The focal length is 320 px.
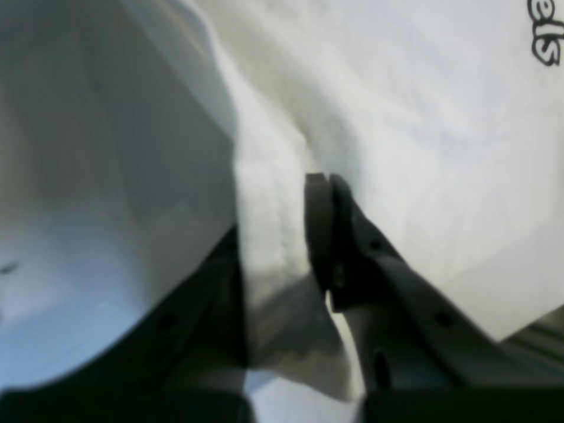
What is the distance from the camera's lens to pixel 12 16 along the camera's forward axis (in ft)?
0.343

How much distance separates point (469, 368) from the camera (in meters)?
0.051

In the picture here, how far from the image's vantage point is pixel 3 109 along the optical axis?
105mm

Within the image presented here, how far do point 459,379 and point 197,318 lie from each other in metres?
0.049

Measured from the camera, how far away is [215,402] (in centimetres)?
4.1

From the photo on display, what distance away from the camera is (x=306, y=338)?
0.319ft

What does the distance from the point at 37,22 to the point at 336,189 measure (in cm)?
10.7

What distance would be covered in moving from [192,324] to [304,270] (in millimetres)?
39

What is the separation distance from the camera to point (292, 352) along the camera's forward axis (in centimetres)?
9.8

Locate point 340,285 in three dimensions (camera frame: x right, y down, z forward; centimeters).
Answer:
(1.9, 2.4, 10.1)

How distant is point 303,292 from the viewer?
0.310ft

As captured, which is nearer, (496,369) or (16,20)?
(496,369)

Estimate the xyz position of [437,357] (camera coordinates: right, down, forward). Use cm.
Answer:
(2.7, 2.5, 5.3)

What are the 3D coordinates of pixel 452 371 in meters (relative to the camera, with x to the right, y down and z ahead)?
(0.028, 0.026, 0.050)

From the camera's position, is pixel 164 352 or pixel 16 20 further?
pixel 16 20

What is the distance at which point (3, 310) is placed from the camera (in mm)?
111

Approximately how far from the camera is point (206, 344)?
0.071 meters

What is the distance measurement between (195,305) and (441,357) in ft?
0.161

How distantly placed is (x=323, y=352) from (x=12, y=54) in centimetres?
13.4

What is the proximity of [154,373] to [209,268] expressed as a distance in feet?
0.103
